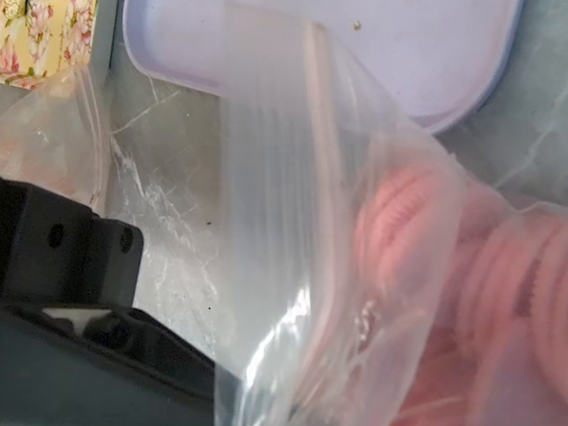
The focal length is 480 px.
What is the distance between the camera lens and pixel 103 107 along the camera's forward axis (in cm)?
31.3

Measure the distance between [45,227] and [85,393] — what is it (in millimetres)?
57

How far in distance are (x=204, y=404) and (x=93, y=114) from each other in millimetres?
233

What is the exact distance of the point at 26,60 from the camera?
0.394m

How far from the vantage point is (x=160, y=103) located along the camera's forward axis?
11.23 inches

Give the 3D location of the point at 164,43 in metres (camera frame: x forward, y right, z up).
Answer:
(0.279, -0.067, 0.091)

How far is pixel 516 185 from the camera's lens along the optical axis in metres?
0.153

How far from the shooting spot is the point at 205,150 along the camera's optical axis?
25.9 centimetres

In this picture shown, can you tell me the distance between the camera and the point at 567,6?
5.61 inches

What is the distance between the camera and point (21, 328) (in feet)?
0.346

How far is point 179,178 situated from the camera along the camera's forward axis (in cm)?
27.4

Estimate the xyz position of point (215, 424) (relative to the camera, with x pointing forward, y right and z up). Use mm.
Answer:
(107, -14, -43)

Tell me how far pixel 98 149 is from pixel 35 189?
0.165 meters

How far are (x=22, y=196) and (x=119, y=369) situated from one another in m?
0.060

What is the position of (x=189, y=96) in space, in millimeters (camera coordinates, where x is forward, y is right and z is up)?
(268, -51, 61)

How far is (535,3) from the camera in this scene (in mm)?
149
